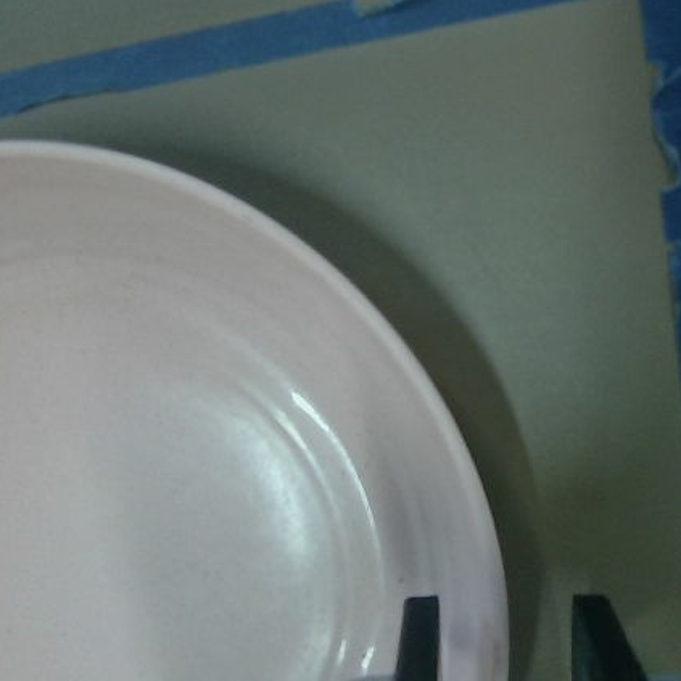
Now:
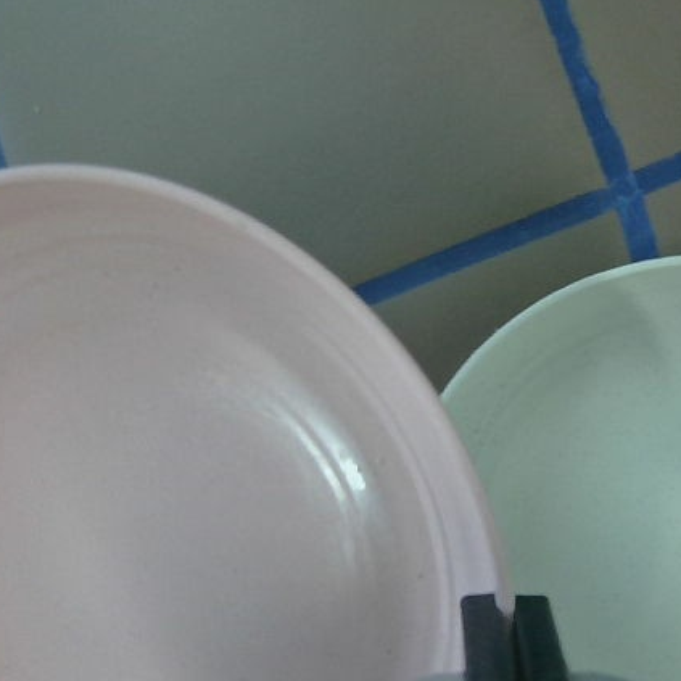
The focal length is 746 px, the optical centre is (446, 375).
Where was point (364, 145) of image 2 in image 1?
out of view
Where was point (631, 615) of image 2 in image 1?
out of view
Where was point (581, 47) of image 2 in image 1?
out of view
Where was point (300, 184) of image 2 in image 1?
out of view
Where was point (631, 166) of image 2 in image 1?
out of view
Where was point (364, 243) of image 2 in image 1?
out of view
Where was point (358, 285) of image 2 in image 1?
out of view
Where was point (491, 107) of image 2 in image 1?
out of view
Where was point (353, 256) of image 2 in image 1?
out of view
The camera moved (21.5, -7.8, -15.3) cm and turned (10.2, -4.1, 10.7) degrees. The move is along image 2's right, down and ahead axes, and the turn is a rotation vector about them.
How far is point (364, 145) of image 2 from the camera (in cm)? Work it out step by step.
In image 1: out of view, so can't triangulate
Estimated depth: about 29.3 cm
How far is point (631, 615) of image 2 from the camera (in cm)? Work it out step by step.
In image 1: out of view, so can't triangulate
Estimated depth: about 26.6 cm
